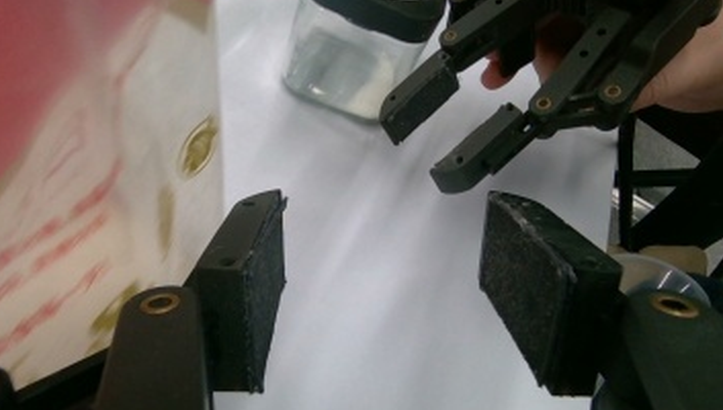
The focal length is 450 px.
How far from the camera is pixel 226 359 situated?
7.5 centimetres

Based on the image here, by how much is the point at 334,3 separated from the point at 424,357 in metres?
0.181

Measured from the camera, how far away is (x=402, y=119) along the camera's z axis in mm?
198

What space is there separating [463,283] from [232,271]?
201mm

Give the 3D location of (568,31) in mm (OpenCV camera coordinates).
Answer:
(96, -81, 215)

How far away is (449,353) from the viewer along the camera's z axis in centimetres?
22.9

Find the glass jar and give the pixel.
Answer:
[357, 35]

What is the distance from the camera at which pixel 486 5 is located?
0.633ft

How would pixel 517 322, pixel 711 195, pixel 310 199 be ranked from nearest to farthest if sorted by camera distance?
pixel 517 322 → pixel 310 199 → pixel 711 195

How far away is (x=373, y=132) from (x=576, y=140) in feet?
0.554

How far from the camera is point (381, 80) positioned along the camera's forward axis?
0.261 meters

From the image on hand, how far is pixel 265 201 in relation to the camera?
0.099 metres

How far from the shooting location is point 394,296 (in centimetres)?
23.5

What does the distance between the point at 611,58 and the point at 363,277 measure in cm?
14.5

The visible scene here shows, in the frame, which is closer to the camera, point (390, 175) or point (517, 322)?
point (517, 322)

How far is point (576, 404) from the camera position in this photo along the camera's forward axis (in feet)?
0.784

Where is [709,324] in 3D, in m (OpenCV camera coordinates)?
(0.048, 0.017, 0.063)

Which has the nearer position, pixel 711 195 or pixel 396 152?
pixel 396 152
